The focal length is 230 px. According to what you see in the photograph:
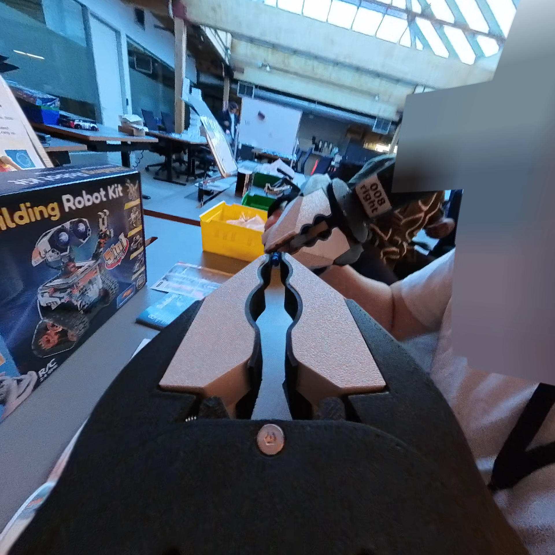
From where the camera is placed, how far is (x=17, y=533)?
0.177 m

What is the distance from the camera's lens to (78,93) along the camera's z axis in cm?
444.2

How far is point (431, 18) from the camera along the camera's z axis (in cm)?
460.0

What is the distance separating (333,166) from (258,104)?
214.6 centimetres

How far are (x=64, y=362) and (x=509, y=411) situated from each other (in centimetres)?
54.8

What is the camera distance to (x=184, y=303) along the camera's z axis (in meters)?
0.462

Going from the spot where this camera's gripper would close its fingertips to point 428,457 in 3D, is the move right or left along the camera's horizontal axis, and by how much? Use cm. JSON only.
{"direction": "right", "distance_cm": 3.3}

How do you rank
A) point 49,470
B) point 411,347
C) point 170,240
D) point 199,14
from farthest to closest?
point 199,14, point 170,240, point 411,347, point 49,470

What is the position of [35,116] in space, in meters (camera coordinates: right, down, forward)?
(-1.866, -1.244, 1.797)

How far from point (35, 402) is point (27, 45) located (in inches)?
234.33

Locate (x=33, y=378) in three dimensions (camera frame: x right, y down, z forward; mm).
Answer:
(-284, 118, 271)

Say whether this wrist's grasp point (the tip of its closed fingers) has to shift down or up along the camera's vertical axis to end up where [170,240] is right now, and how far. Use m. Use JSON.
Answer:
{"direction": "up", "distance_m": 0.093}

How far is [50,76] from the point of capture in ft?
12.778

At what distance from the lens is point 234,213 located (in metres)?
0.797

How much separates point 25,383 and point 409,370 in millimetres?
385

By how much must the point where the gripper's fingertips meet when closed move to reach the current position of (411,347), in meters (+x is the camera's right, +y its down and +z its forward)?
(0.281, 0.160, 0.334)

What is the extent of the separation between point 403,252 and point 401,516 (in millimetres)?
1202

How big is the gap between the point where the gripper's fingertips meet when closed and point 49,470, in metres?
0.302

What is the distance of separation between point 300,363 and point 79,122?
2944mm

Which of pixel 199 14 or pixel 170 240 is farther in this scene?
pixel 199 14

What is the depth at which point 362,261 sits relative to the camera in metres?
1.009

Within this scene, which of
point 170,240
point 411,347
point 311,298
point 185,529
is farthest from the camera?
point 170,240

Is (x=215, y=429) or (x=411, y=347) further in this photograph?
(x=411, y=347)

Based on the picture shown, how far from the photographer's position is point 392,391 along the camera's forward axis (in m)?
0.063

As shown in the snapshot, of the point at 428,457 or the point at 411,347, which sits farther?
the point at 411,347

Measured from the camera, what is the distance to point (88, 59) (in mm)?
4488

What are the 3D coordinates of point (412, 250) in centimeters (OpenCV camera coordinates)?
(65.0, -13.2, 112.6)
